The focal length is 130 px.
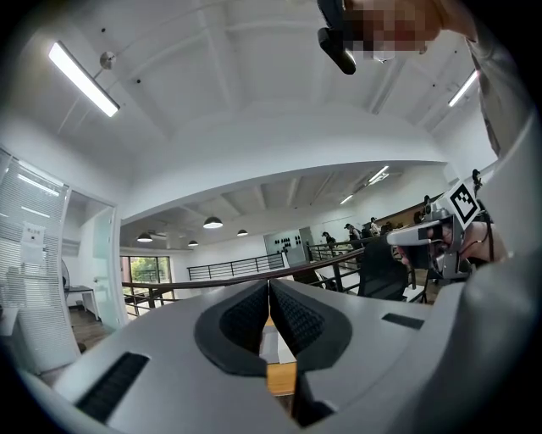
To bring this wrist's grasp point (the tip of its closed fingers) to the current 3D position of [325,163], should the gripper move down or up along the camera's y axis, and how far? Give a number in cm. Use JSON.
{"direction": "up", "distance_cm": 80.4}

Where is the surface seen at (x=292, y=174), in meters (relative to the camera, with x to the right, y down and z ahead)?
(0.317, -0.585, 1.686)

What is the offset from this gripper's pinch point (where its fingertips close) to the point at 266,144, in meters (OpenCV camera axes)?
(-0.055, -1.139, 1.657)

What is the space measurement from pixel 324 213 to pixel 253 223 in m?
4.183

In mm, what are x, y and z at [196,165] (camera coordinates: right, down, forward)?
(-1145, -799, 1760)

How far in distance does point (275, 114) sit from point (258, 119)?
13.27 inches

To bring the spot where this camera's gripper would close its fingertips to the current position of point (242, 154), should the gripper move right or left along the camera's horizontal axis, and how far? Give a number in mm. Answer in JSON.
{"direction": "left", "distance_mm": 400}

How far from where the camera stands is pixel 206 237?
692.8 centimetres

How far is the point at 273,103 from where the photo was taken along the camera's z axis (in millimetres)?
1990

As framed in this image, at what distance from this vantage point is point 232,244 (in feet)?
24.011

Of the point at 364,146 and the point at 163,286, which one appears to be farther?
the point at 364,146

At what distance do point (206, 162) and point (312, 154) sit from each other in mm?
1595

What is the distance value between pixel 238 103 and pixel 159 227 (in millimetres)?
5599

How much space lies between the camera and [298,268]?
4.463 feet

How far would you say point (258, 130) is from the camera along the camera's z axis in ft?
6.114

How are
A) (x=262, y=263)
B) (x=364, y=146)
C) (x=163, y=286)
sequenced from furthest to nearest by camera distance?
(x=262, y=263), (x=364, y=146), (x=163, y=286)

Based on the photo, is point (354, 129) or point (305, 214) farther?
point (305, 214)

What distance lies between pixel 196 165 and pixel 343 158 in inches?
87.77

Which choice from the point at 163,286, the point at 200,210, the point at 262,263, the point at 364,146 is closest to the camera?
the point at 163,286

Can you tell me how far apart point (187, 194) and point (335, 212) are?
7395mm

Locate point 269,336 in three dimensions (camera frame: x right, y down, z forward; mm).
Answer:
(2, 672, 564)

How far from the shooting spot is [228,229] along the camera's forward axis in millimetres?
7100

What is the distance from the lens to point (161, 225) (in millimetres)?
4682

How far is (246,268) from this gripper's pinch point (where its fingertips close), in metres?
7.639

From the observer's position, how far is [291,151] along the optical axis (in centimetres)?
170.3

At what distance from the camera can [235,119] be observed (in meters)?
1.967

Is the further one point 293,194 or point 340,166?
point 293,194
